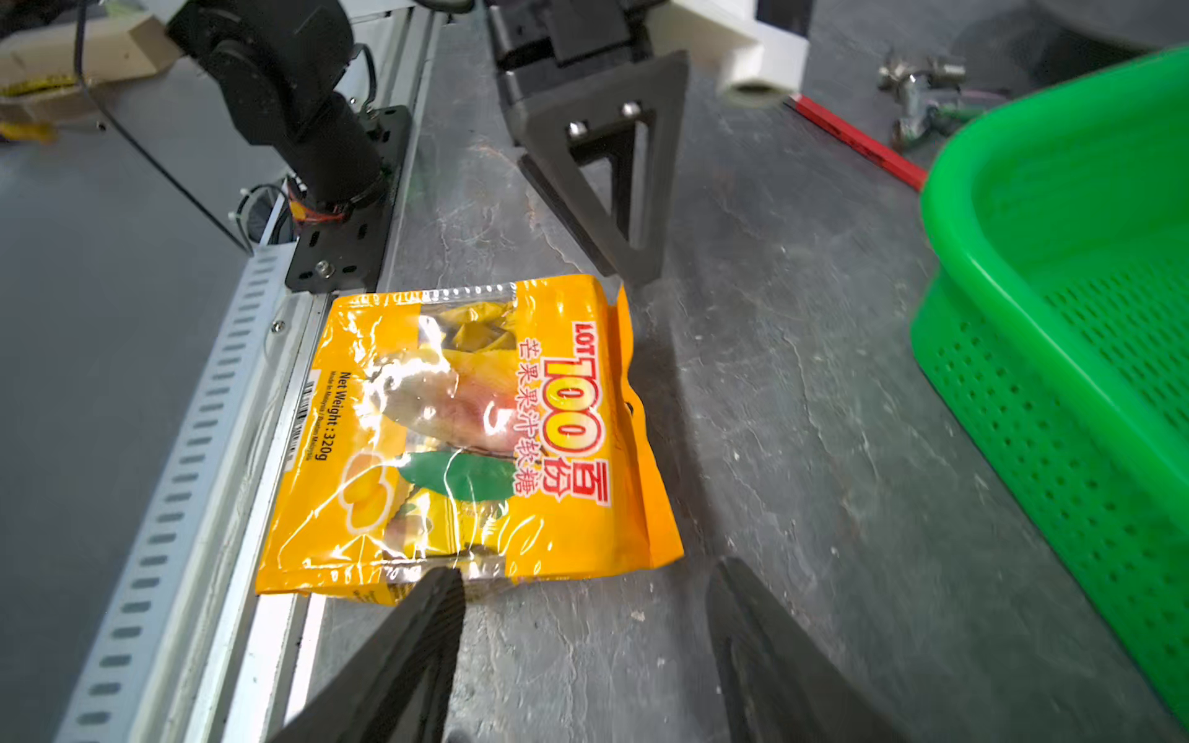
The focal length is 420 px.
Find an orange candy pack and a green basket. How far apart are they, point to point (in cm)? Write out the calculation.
Orange candy pack: pixel (472, 455), depth ≈ 18.1 cm
Green basket: pixel (1050, 326), depth ≈ 13.2 cm
Offset in the image plane ≈ 20.3 cm
Depth offset = 18.1 - 13.2 = 4.9 cm
Total distance = sqrt(offset in the image plane^2 + depth offset^2) = sqrt(20.3^2 + 4.9^2) = 20.9 cm
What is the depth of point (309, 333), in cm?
30.4
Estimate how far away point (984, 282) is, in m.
0.14
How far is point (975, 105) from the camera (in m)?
0.29
